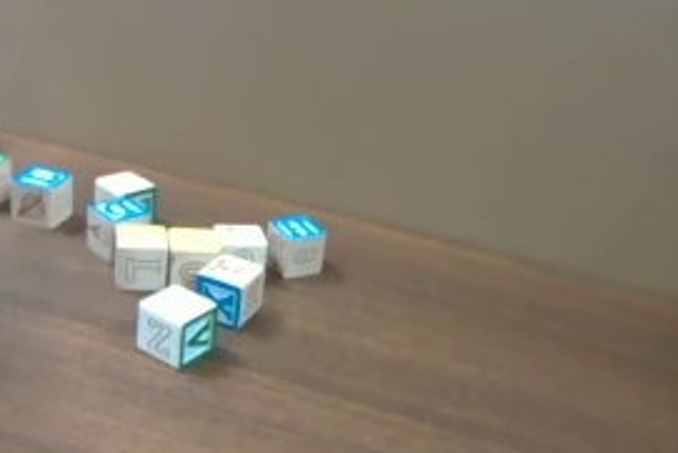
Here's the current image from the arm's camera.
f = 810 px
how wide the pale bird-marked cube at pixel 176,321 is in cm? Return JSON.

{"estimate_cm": 4.1}

